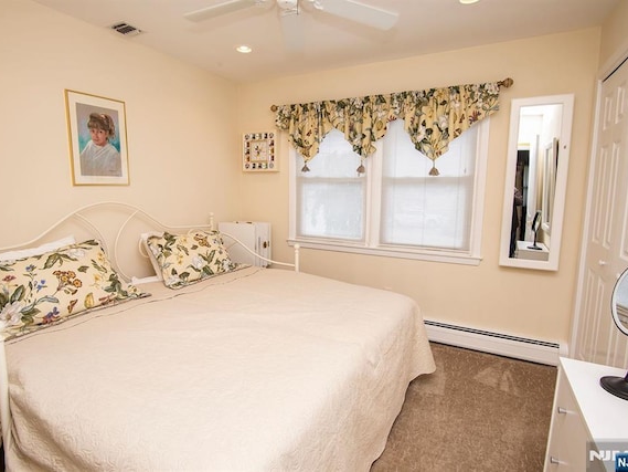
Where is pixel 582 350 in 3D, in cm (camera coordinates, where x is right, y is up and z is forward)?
(183, -78, 246)

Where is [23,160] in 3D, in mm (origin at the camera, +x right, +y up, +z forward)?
(-1787, 462, 2108)

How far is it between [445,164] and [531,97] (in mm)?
736

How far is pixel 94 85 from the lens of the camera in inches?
96.3

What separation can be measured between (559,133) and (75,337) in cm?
329

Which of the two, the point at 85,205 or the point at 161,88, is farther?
the point at 161,88

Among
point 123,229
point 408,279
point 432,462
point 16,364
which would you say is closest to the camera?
point 16,364

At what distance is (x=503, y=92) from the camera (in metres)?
2.74

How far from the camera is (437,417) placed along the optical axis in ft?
6.88

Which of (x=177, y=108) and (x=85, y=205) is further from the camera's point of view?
(x=177, y=108)

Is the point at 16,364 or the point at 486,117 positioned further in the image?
the point at 486,117

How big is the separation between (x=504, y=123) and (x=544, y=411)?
6.65 feet

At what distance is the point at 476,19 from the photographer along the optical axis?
2342 millimetres

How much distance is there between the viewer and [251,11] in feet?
7.32

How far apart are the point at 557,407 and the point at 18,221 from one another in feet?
9.62

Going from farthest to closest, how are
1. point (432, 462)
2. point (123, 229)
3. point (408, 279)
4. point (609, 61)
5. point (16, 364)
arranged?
point (408, 279)
point (123, 229)
point (609, 61)
point (432, 462)
point (16, 364)

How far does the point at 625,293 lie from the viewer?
3.98 ft

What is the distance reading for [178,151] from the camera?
10.3ft

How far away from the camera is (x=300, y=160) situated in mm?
3626

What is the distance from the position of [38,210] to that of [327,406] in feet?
7.16

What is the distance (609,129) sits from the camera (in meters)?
2.21

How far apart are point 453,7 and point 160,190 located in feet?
8.31

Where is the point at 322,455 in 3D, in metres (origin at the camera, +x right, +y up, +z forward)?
(0.03, -0.73, 1.17)
